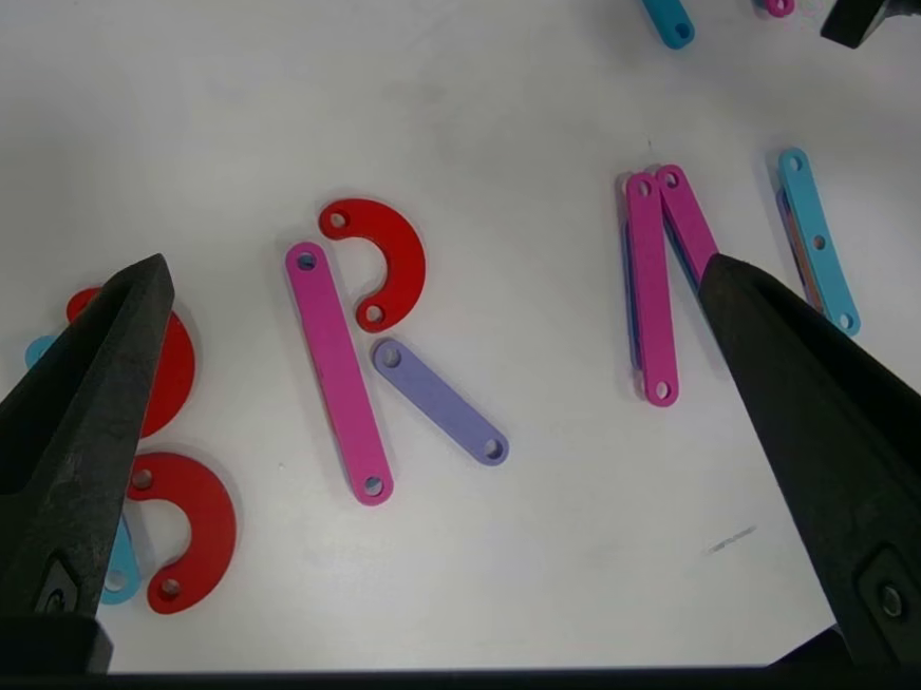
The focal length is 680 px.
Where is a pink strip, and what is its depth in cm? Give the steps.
Pixel: (307, 264)
Edges: (301, 242), (376, 504)
Span in pixels = √((376 - 301)² + (504 - 242)²) = 273 px
Physical span ≈ 13.3 cm
Distance from the camera = focal length · physical span / span in pixels = 680 · 13.3 / 273 = 33.1 cm
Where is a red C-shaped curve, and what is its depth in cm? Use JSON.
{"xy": [364, 218], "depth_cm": 34.6}
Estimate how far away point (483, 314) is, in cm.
36.1
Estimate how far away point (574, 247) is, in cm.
37.8
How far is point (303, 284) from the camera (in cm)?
32.9
